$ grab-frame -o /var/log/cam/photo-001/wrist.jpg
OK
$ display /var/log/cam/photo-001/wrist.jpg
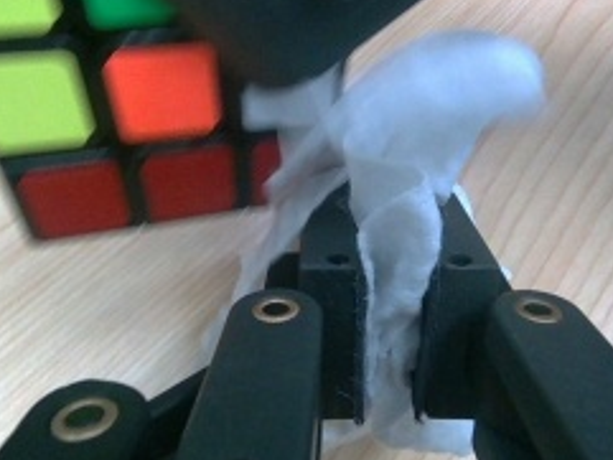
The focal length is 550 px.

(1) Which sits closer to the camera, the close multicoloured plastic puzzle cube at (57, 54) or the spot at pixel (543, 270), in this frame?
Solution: close multicoloured plastic puzzle cube at (57, 54)
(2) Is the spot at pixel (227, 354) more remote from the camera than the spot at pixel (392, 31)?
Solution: no
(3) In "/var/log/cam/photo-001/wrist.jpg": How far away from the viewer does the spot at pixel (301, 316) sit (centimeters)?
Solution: 6.9
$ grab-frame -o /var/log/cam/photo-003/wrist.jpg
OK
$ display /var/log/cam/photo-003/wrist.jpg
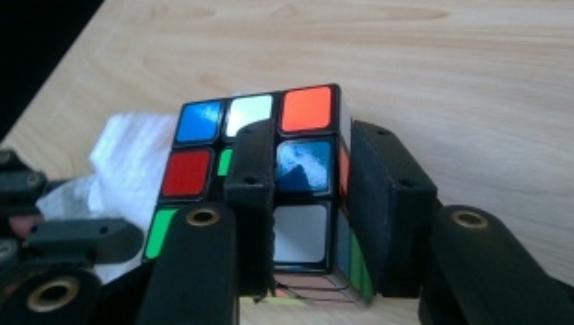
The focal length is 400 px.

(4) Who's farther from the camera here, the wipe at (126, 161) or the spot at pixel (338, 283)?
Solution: wipe at (126, 161)
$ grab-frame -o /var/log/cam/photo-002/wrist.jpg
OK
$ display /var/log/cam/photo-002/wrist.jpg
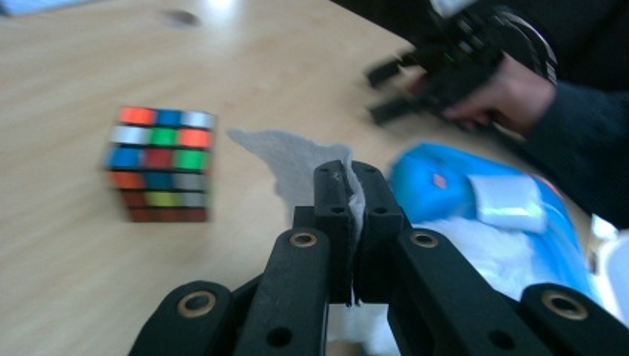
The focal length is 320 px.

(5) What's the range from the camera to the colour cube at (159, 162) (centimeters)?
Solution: 19.0
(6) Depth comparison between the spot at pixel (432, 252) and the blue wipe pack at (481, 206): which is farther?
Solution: blue wipe pack at (481, 206)
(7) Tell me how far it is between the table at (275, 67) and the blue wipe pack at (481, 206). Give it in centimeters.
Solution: 27.9
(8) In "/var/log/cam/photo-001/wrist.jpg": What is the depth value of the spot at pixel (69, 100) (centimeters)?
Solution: 7.8
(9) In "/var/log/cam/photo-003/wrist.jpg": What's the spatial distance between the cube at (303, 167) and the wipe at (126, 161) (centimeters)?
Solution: 7.8
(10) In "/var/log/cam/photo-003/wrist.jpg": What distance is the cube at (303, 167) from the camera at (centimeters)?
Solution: 9.8
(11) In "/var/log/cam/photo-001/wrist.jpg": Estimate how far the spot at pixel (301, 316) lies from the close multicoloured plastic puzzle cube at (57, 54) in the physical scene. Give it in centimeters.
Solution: 4.7
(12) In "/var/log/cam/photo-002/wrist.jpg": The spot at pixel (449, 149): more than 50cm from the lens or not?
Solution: no
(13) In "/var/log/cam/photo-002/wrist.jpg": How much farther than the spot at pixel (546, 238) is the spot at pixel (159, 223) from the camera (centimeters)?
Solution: 3.1
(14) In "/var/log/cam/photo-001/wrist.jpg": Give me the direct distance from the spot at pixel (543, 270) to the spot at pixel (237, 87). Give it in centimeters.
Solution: 11.3
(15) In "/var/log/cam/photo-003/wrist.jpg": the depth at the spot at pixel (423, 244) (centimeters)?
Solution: 7.6
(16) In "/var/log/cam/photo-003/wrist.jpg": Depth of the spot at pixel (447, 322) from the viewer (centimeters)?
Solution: 6.7
